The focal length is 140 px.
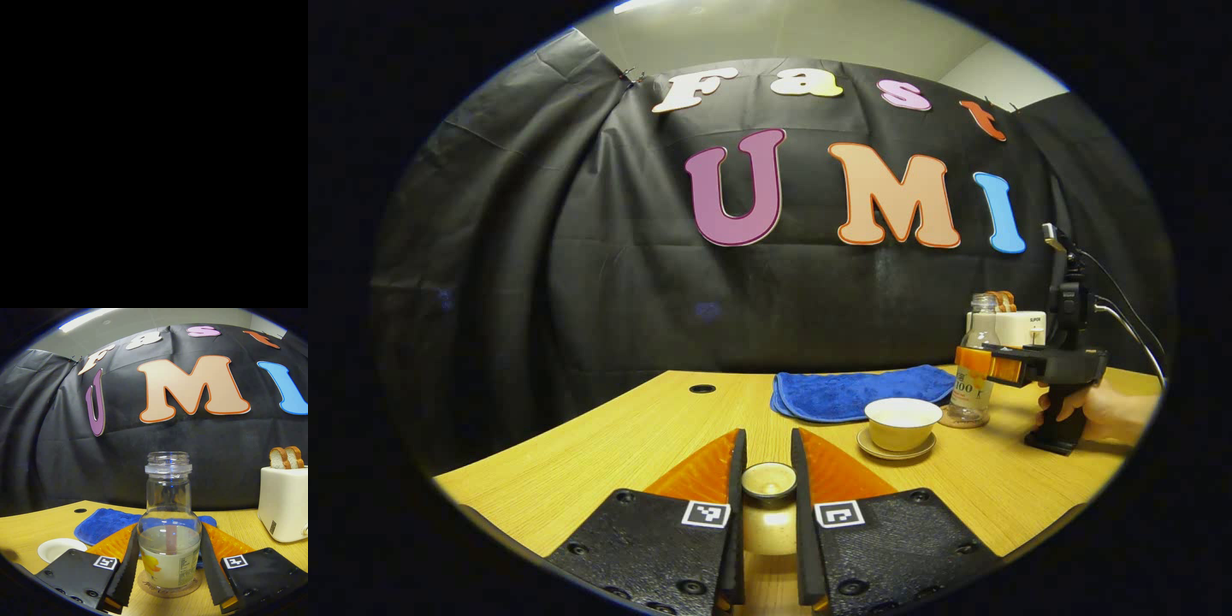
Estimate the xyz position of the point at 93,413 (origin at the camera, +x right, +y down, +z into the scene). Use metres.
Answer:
(-0.299, -0.261, 0.566)

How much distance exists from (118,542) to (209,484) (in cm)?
37.5

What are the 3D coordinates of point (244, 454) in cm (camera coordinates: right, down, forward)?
(27.2, -2.8, 34.6)

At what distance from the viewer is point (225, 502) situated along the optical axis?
1.293ft

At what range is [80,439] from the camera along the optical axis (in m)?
0.64

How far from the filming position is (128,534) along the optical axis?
11.2cm

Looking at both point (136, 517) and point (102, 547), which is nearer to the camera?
point (102, 547)

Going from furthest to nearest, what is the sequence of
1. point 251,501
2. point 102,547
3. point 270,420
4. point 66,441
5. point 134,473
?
1. point 66,441
2. point 134,473
3. point 251,501
4. point 270,420
5. point 102,547

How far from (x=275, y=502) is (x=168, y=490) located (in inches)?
10.22

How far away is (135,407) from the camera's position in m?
0.48

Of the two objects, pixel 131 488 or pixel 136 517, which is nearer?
pixel 136 517

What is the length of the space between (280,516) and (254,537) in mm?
97

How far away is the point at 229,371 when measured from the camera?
1.060ft

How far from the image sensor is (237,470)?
360mm

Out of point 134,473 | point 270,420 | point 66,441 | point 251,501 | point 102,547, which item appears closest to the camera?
point 102,547

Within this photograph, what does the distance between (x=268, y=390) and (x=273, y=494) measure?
0.40 meters

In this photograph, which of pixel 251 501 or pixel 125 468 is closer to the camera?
pixel 251 501

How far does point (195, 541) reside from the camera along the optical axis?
95 mm

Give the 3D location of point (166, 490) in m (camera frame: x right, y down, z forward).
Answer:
(0.009, 0.025, 0.102)

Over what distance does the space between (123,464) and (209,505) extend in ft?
1.20

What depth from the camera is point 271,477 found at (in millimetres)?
217

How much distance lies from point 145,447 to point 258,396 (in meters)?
0.46

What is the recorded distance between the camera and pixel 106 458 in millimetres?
559
